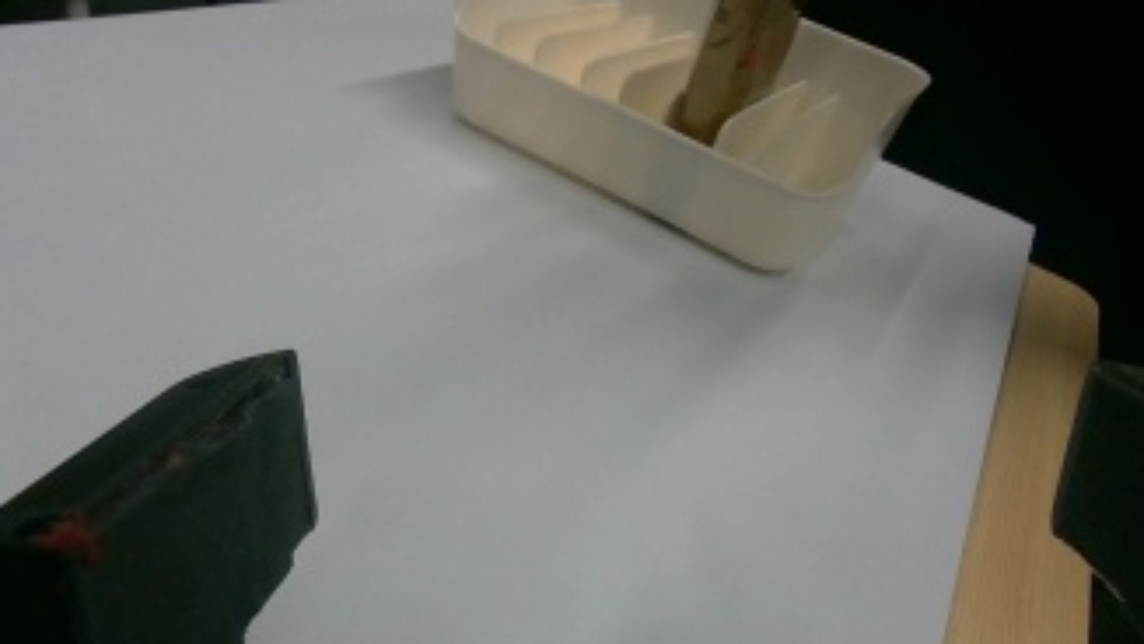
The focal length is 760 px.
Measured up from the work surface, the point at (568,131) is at three centimetres.
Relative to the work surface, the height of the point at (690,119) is five centimetres.
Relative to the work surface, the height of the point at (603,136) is three centimetres.
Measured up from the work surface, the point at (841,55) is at eight centimetres.
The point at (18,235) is zero centimetres above the work surface.
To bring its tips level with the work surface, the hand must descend eleven centimetres.
